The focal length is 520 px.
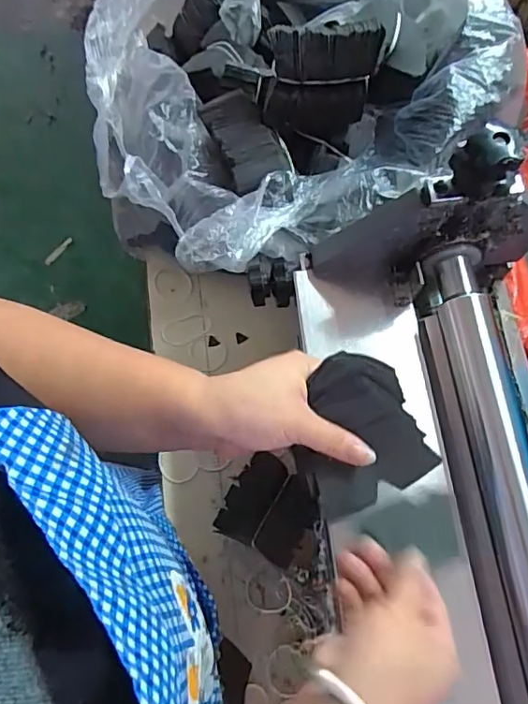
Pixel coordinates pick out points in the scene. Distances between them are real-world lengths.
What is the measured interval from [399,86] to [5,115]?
54.10 inches

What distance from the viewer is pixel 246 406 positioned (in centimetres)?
33.9

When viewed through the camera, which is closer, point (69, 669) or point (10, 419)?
point (69, 669)

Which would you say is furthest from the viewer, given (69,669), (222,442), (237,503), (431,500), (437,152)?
(237,503)

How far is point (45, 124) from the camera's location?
1.527m

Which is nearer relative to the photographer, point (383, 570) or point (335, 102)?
point (383, 570)

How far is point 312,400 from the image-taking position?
1.175 feet

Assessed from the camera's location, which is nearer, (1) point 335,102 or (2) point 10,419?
(2) point 10,419

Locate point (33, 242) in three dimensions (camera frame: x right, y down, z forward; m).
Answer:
(-0.647, -0.306, 1.471)

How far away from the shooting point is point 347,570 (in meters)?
0.343

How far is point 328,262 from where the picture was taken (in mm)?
464

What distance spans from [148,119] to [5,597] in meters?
0.471

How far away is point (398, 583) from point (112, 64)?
0.535 meters

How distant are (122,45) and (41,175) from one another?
1.047 m

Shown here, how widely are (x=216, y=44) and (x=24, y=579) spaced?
59.2 centimetres

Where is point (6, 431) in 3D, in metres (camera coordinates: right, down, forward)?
(-0.109, 0.033, 0.222)

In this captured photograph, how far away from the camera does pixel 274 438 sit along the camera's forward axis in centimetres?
34.3

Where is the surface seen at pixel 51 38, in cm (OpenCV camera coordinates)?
(-64.9, -95.4, 159.8)

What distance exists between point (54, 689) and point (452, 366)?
368mm

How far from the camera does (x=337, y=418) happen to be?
1.185 feet

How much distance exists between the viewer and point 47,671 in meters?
0.191

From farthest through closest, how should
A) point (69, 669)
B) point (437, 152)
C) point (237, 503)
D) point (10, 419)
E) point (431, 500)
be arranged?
point (237, 503) → point (437, 152) → point (431, 500) → point (10, 419) → point (69, 669)

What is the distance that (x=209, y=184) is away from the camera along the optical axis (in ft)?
1.670
